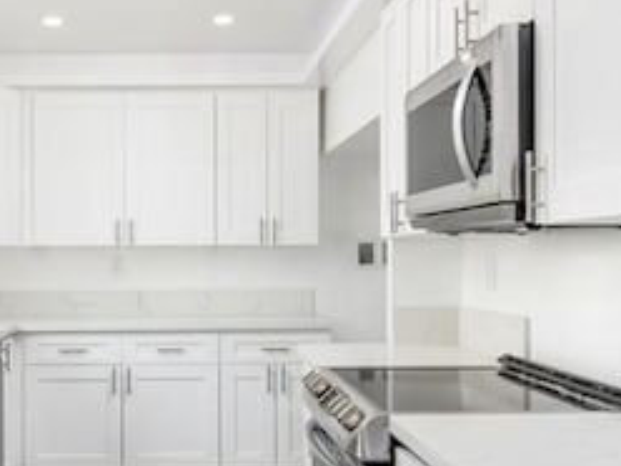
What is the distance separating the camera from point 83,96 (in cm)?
439

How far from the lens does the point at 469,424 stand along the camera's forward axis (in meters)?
1.65

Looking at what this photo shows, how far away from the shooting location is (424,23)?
8.20 ft

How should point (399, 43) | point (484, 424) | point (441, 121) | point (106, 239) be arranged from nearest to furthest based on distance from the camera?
point (484, 424), point (441, 121), point (399, 43), point (106, 239)

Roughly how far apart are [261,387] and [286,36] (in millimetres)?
1849

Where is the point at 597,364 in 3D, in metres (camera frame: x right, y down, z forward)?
(0.71, 0.34, 2.15)

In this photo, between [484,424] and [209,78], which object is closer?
[484,424]

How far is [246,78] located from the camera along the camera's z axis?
4517 mm

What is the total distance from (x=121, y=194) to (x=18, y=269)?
0.86 m

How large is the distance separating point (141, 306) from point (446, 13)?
3054mm

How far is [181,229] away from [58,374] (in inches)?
41.8

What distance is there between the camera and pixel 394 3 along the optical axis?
112 inches

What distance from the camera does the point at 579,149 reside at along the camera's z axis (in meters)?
1.62

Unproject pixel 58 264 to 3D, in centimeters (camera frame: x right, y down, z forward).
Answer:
(-156, 19, 470)

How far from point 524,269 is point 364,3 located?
1.23 metres

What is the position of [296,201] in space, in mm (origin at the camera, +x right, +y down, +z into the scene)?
(-102, -179, 4592)

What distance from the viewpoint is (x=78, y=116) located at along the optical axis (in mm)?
4386

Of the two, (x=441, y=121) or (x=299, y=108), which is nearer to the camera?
(x=441, y=121)

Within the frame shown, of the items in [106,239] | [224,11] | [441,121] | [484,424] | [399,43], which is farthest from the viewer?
[106,239]

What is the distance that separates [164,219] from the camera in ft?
14.7

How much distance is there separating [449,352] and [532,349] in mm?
393

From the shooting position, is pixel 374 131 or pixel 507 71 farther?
pixel 374 131

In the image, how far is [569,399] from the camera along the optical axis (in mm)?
2017
